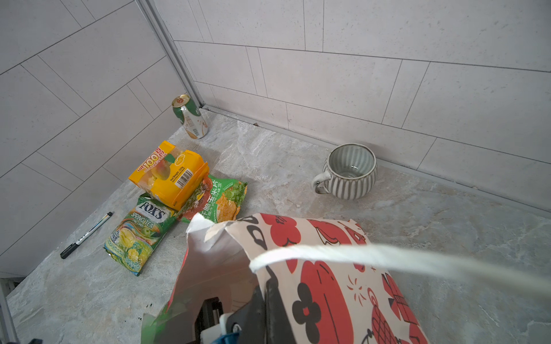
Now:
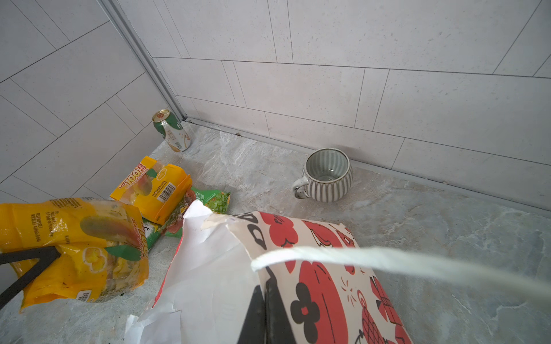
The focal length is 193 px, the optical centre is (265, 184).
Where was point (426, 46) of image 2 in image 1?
[478, 37]
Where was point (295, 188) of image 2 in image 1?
[316, 183]
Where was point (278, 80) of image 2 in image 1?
[304, 70]
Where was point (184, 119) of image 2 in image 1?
[201, 106]
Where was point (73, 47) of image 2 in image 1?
[97, 26]
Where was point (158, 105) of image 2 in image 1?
[177, 91]
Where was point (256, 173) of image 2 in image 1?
[274, 165]
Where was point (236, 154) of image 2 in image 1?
[253, 145]
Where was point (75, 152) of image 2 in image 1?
[95, 133]
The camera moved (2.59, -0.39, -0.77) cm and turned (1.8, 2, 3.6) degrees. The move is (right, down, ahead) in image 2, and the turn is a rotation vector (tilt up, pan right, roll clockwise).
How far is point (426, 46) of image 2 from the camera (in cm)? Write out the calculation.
Same point in image 1: (478, 37)
Lens distortion: small, but non-square pixels can throw off triangulation
Depth ≈ 27.2 cm
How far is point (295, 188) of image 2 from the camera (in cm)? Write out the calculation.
Same point in image 1: (316, 183)
Lens distortion: small
Without the rotation = (316, 183) rotated by (-1.8, -2, -3.6) degrees = (309, 186)
Shift in x = 309 − 295 = 14 px
Pixels from centre = 309 − 265 = 44 px
Depth = (focal length × move right − pixels from centre × move ahead) / shift = (193 × 2.59 − 44 × (-0.77)) / 14 = (499.87 − (-33.88)) / 14 = 533.75 / 14 = 38.1 cm
